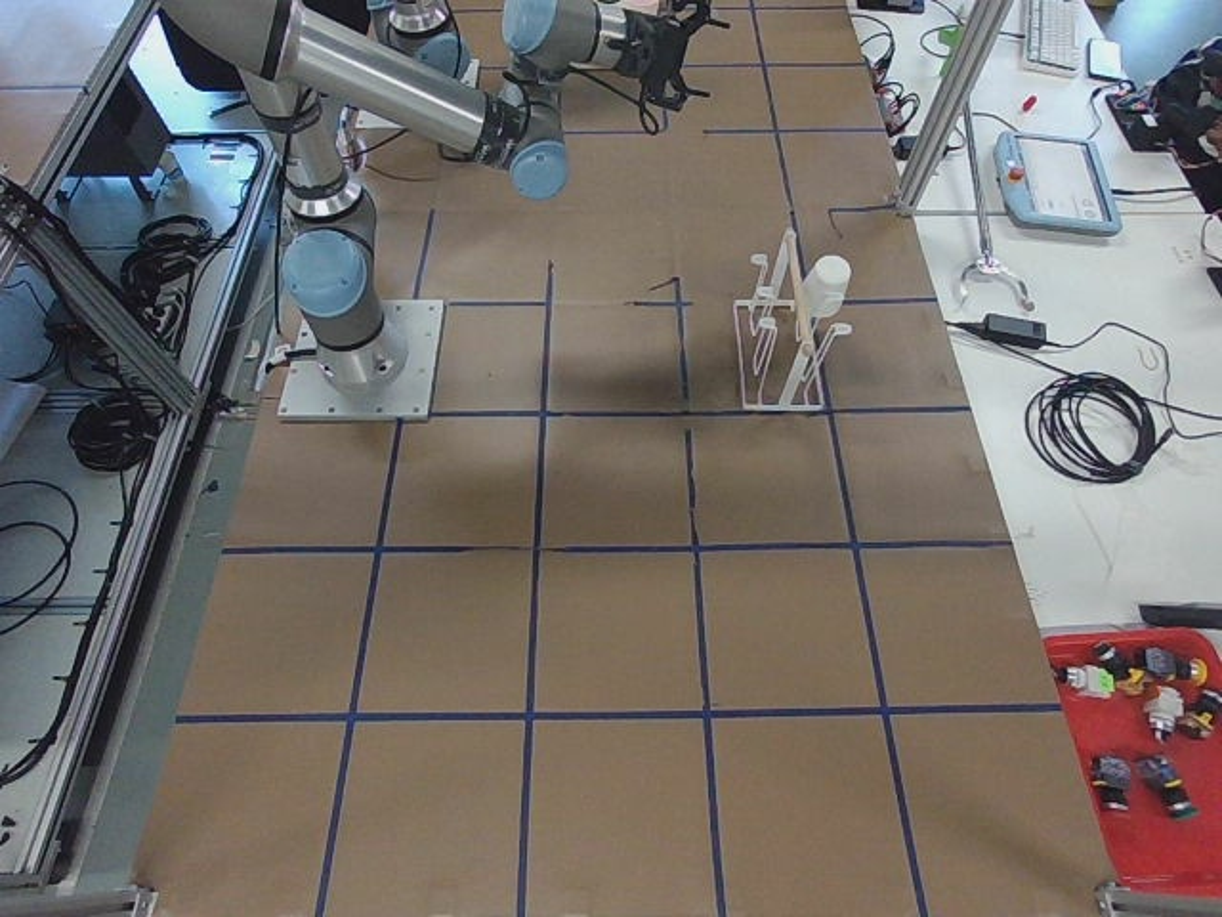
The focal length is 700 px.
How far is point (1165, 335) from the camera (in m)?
1.346
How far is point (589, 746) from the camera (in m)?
0.926
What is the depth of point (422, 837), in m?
0.875
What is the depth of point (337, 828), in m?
0.883
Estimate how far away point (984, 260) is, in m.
1.418
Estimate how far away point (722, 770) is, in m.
0.909
